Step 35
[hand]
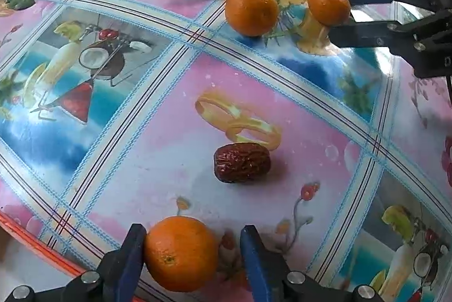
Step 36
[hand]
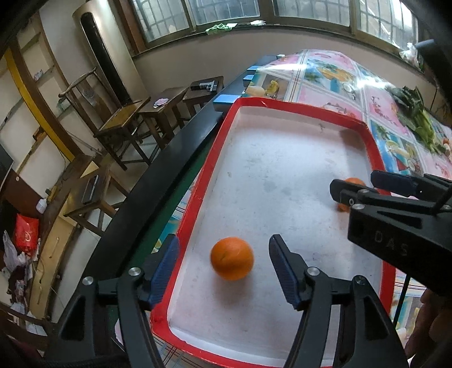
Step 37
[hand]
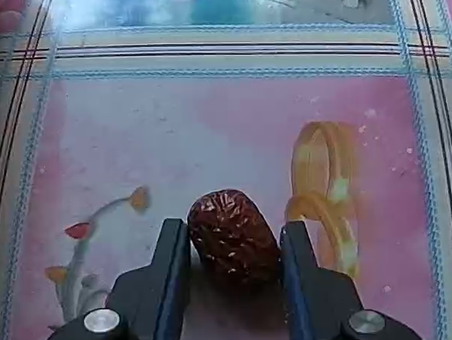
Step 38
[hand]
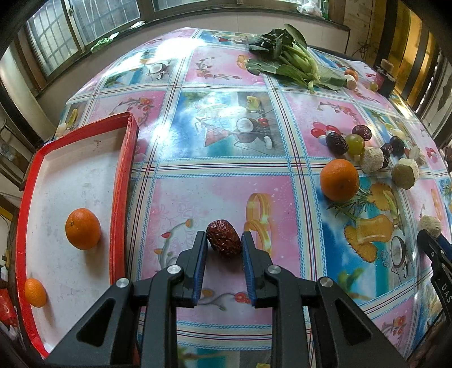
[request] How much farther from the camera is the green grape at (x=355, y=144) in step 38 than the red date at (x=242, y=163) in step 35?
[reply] 2.2 cm
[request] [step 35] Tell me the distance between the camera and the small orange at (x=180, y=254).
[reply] approx. 9.3 cm
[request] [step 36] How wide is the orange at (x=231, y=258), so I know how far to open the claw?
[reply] approx. 3.2 cm
